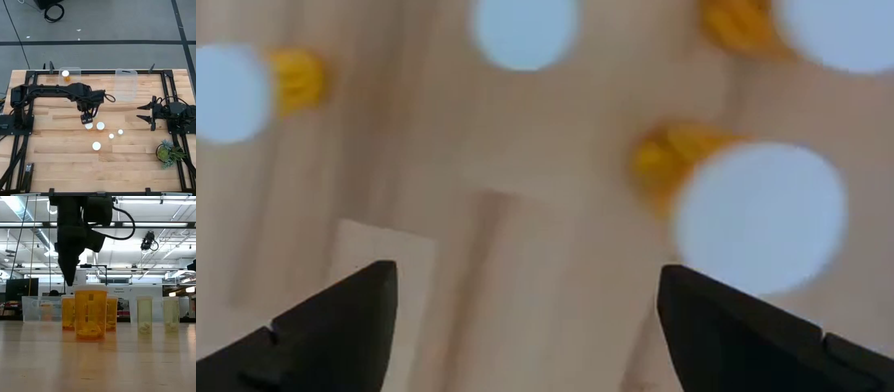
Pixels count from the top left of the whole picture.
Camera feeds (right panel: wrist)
The white caps @ <760, 216> have a depth from the camera of 5.8 inches.
The spot at pixel <285, 245> is at a depth of 8.0 inches.
The distance from the camera to the spot at pixel <421, 89> comes out to 7.6 inches.
Along the camera's viewing axis, the spot at pixel <440, 121> is 7.7 inches out.
Comparing the spot at pixel <629, 245> with the spot at pixel <206, 65>, the object at greater depth is the spot at pixel <629, 245>.
